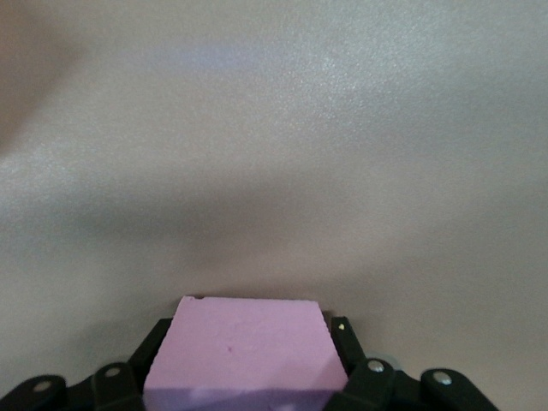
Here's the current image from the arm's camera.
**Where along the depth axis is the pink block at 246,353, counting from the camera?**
11.3 centimetres

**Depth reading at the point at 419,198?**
15.0 centimetres

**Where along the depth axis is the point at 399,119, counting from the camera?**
14.3 centimetres

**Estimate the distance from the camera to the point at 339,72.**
13.8 centimetres

